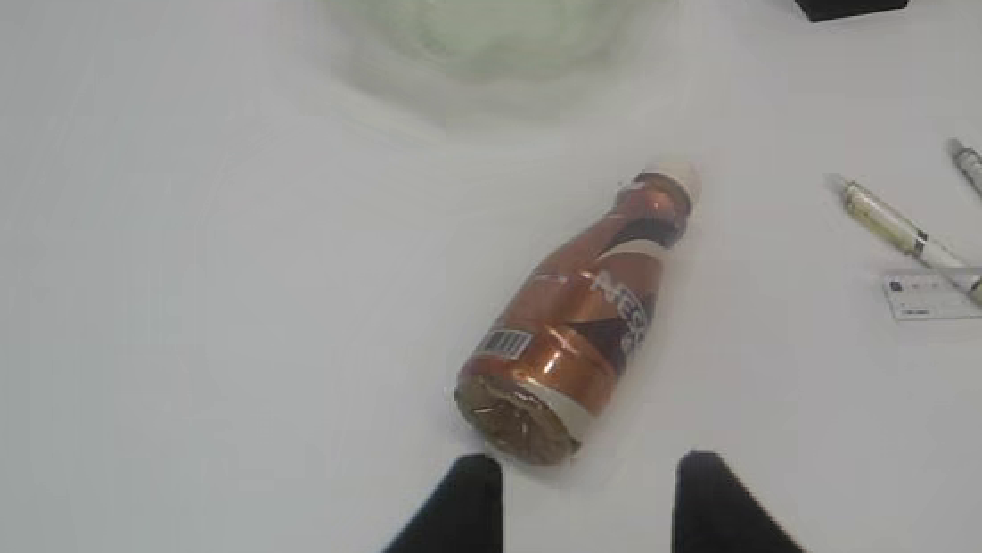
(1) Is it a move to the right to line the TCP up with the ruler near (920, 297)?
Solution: Yes.
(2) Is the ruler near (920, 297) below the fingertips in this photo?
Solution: No.
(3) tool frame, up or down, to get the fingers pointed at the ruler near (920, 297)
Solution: down
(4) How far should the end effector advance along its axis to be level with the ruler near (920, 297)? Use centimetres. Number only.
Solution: 30.3
